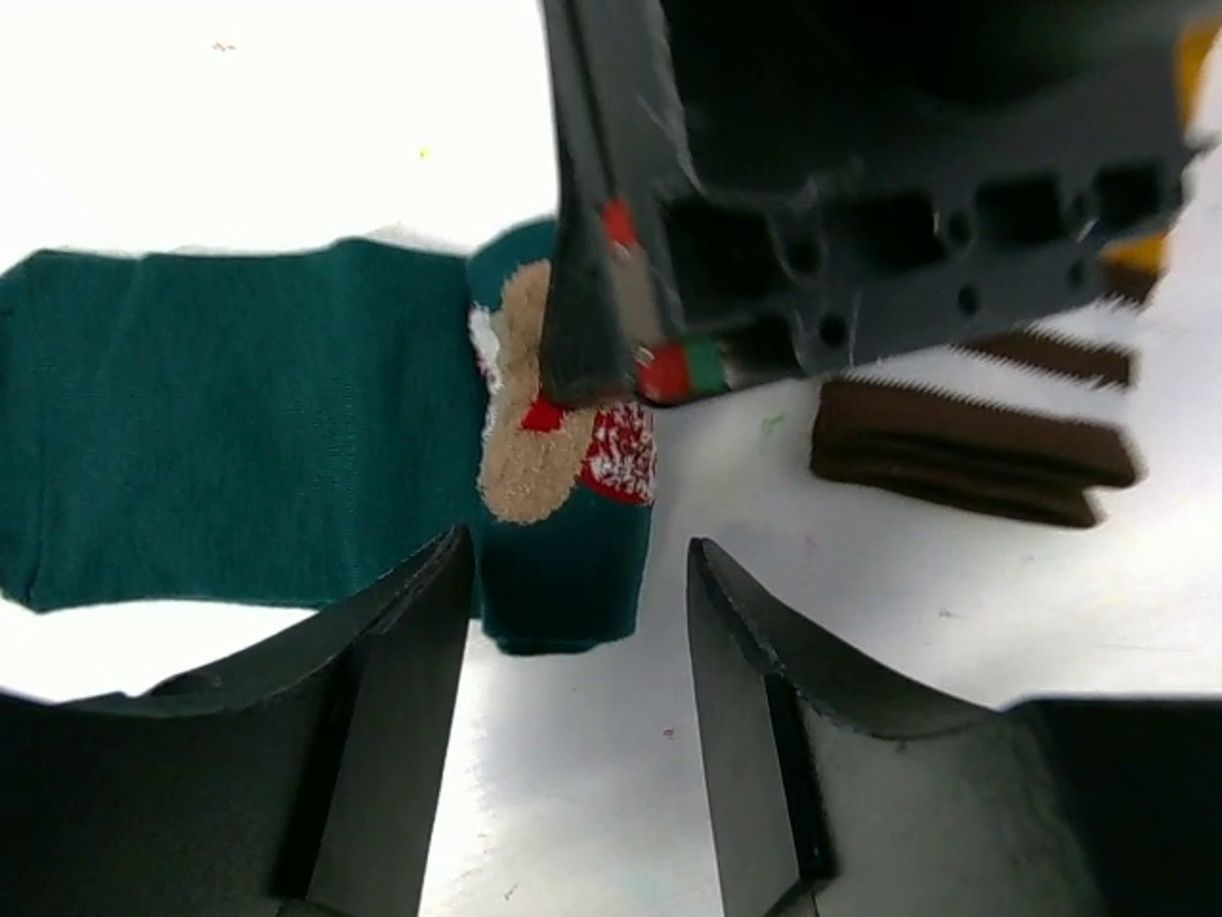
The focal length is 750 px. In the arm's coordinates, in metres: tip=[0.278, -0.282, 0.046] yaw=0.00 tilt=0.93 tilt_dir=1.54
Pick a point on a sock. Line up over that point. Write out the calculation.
Sock: pixel (566, 476)
Spot straight below the gripper: (578, 551)
Offset right in the picture ≈ -0.003 m
Offset up in the picture ≈ 0.015 m
Picture right, in the arm's axes = (cos(yaw), sin(yaw)) = (cos(0.00), sin(0.00)) = (1.000, 0.000)
Picture up, in the arm's axes = (-sin(yaw), cos(yaw)) = (0.000, 1.000)
Move = offset right · picture right + offset up · picture up = -0.003 · (1.000, 0.000) + 0.015 · (0.000, 1.000) = (-0.003, 0.015) m
Goal = tip + move = (0.278, -0.282) + (-0.003, 0.015) = (0.275, -0.267) m
Length of the move = √((-0.003)² + 0.015²) = 0.015 m
Lined up to begin with (within 0.02 m)? 0.015 < 0.02, so yes
